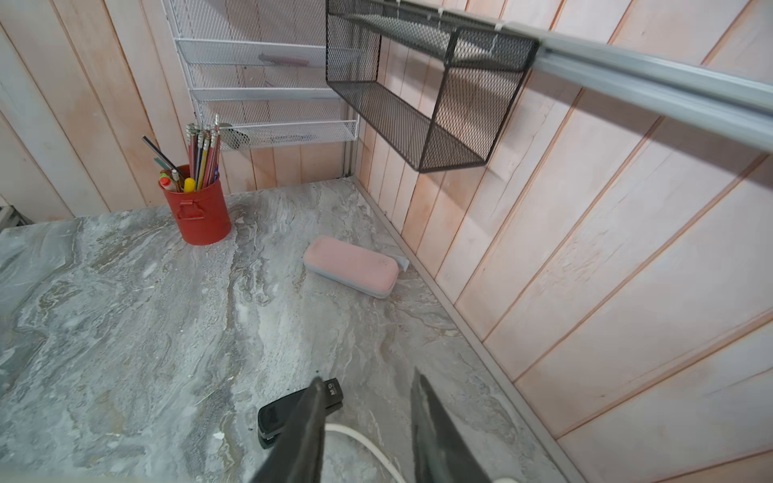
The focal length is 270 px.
Is the rail @ x=669, y=91 further left than the gripper is? Reply YES or NO. Answer: NO.
you need to point at the rail @ x=669, y=91 - up or down in your camera picture? Answer: Up.
What depth does the camera see the rail @ x=669, y=91 at, in cm? Answer: ~20.4 centimetres.
